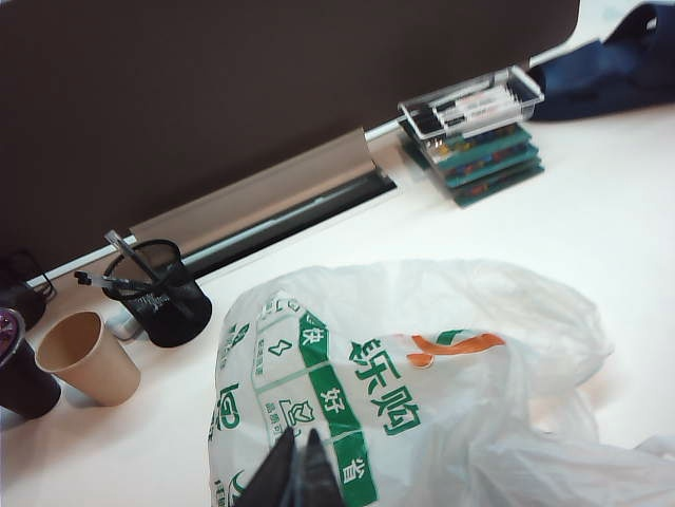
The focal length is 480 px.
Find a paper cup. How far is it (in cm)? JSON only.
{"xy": [91, 360], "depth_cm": 47.8}
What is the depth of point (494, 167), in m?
0.634
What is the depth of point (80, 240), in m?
0.688
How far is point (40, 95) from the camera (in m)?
0.558
